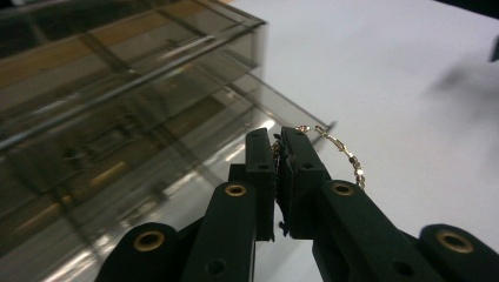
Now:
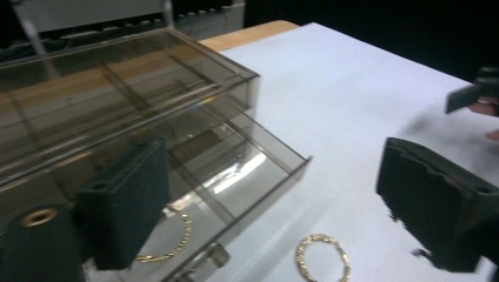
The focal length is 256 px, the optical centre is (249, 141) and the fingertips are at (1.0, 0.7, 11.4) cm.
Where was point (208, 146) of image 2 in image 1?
[209, 115]
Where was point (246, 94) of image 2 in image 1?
[251, 49]
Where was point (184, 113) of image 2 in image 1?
[174, 76]
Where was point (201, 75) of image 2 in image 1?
[197, 31]
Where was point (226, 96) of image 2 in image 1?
[226, 53]
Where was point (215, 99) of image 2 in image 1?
[212, 56]
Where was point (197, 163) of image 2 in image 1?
[196, 137]
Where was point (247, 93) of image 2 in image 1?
[252, 47]
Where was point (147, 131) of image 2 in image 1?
[131, 99]
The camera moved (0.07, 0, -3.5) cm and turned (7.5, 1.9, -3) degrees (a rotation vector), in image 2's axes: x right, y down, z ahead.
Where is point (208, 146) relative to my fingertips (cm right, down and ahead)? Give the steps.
In image 1: (209, 115)
Lens distortion: small
Without the rotation = (209, 115) rotated by (-7.5, -1.9, 3) degrees = (201, 146)
Parallax in x = 201 - 208 = -7 px, too small to triangulate
Depth ≈ 22.3 cm
Right of the camera = (x - centre x) × depth / focal length = (208 - 249) × 22.3 / 256 = -3.6 cm
Down from the camera = (y - centre y) × depth / focal length = (146 - 141) × 22.3 / 256 = 0.4 cm
Offset = (right, down, depth) - fingertips = (-3.6, 0.4, 22.3) - (1.0, 0.7, 11.4) = (-4.6, -0.3, 10.9) cm
Between the fingers? no
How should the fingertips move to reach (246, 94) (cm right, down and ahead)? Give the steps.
In image 1: (251, 49)
Lens distortion: small
Without the rotation = (251, 49) rotated by (-7.5, -1.9, 3) degrees = (246, 85)
Parallax in y = 85 - 94 = -9 px, too small to triangulate
Depth ≈ 21.1 cm
Right of the camera = (x - centre x) × depth / focal length = (246 - 249) × 21.1 / 256 = -0.2 cm
Down from the camera = (y - centre y) × depth / focal length = (94 - 141) × 21.1 / 256 = -3.9 cm
Offset = (right, down, depth) - fingertips = (-0.2, -3.9, 21.1) - (1.0, 0.7, 11.4) = (-1.2, -4.6, 9.7) cm
Between the fingers? no
